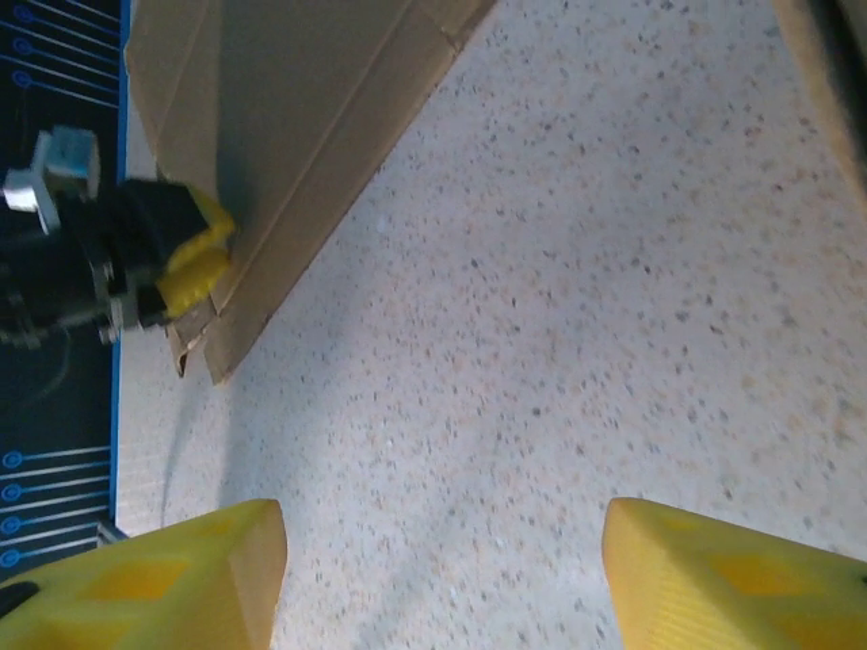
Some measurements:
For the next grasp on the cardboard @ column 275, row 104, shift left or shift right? Left.
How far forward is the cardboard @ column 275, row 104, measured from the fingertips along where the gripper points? Approx. 33.9 centimeters.
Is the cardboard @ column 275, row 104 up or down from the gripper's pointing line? Up.
